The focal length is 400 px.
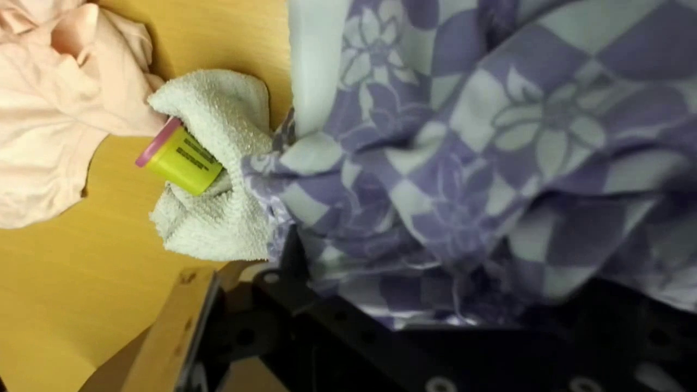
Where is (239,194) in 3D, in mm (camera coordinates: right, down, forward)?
(-78, -1, 289)

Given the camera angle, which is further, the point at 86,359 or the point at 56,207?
the point at 86,359

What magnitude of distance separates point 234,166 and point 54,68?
0.18 meters

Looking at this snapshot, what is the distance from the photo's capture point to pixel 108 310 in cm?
55.9

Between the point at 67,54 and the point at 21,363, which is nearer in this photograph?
the point at 67,54

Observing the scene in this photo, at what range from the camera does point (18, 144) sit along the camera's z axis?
0.42 meters

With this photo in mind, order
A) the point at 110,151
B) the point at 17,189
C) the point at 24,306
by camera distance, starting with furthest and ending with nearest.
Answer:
the point at 24,306 > the point at 17,189 > the point at 110,151

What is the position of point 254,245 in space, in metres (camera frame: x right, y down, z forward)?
(-0.078, 0.042, 0.333)

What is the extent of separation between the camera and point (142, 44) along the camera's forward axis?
32.2 centimetres

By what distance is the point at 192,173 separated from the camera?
1.071 feet

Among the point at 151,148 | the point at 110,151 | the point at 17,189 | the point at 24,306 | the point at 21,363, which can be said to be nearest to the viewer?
the point at 151,148

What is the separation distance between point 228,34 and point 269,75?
0.04 meters

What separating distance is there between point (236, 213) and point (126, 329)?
1.334 feet

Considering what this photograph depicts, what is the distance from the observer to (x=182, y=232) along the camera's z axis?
1.100ft

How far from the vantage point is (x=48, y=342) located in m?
0.65

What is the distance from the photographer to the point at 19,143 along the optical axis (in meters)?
0.42

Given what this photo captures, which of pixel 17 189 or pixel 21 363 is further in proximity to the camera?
pixel 21 363

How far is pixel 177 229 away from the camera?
339 mm

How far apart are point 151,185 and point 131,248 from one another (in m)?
0.11

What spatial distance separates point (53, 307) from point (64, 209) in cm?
23.1

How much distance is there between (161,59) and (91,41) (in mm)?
52

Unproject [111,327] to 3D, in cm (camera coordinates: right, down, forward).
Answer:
(-34.4, 19.2, 58.2)

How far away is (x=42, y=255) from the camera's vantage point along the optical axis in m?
0.52
